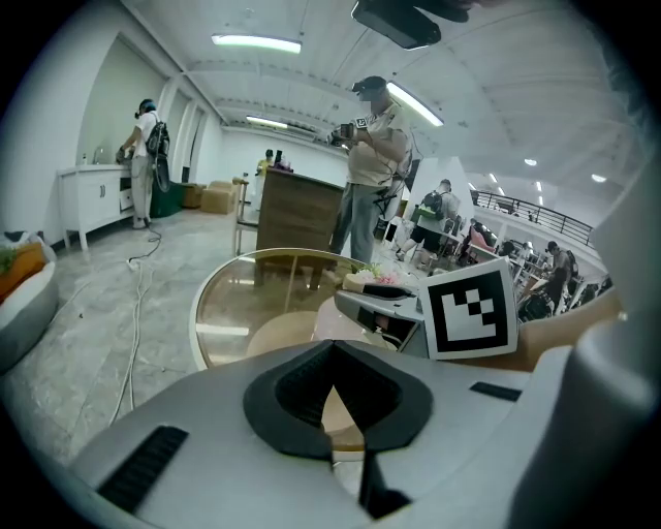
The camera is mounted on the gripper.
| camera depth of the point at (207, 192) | 2.4m |
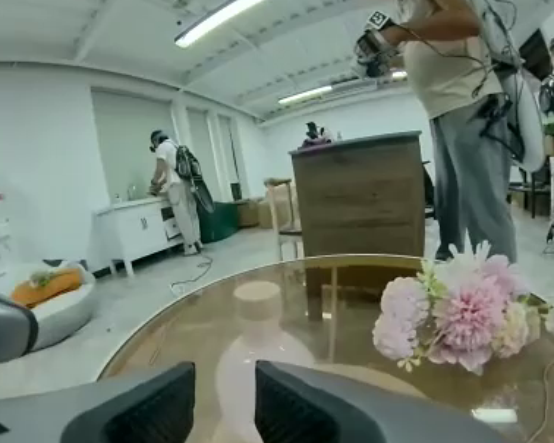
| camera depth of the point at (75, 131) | 1.8m |
